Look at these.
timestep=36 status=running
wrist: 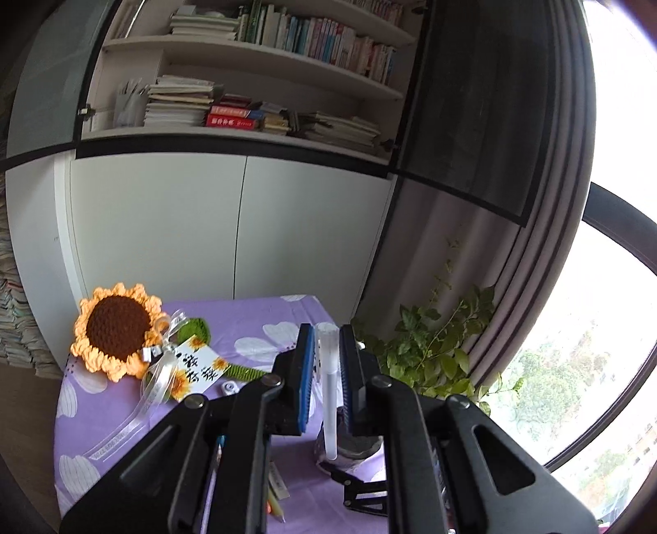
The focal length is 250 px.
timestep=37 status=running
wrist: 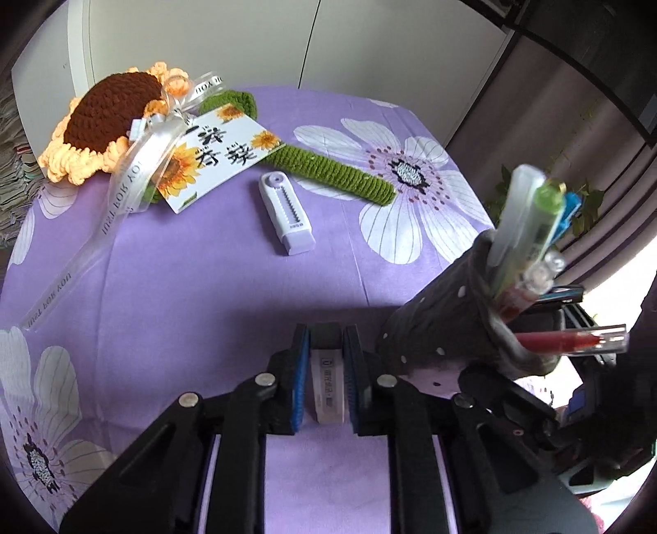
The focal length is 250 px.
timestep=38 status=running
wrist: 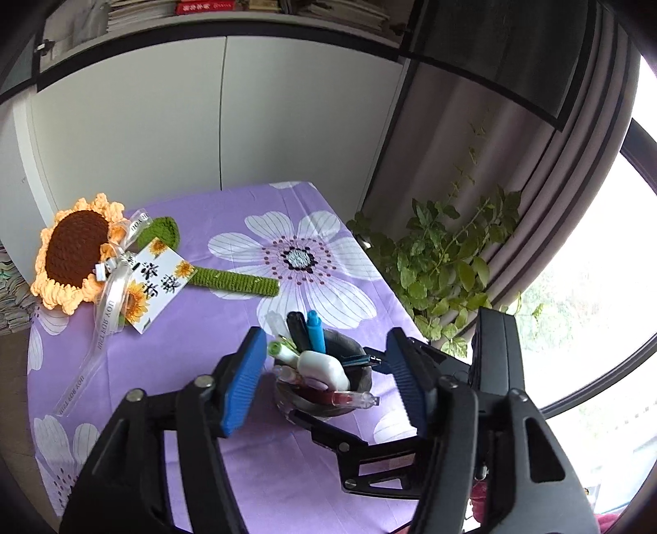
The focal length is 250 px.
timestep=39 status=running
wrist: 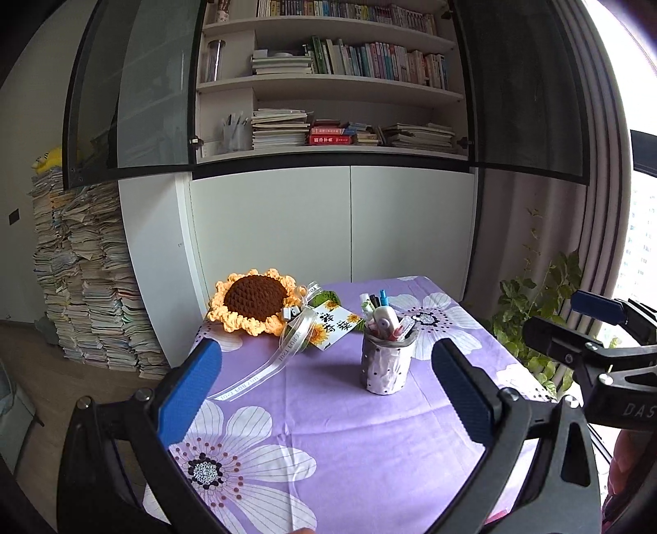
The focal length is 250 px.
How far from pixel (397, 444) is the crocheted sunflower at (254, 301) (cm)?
34.8 cm.
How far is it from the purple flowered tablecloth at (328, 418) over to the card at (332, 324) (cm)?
18.8 cm.
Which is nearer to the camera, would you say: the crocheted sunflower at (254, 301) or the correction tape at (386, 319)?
The correction tape.
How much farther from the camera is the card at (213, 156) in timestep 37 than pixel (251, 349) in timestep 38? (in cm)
7.2 cm.
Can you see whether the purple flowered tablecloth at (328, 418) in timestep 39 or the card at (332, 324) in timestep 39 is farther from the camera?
The card.
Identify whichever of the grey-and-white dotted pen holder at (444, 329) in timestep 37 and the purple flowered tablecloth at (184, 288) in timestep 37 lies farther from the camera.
The purple flowered tablecloth.
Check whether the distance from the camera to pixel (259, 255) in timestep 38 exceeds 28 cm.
Yes.
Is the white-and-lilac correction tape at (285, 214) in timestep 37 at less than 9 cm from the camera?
No.
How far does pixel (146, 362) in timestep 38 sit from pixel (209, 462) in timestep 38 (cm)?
25.9 cm.
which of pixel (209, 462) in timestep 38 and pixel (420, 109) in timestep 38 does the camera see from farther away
Pixel (420, 109) in timestep 38.
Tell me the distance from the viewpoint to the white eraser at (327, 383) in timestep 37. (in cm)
11.7 cm.
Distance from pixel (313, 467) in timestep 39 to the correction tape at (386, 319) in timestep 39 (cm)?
20.2 cm.
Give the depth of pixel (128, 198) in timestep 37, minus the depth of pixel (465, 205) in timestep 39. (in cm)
-75.0 cm.
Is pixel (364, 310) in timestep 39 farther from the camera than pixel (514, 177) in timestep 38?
No.
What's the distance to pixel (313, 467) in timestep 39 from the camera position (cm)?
22.1 cm.
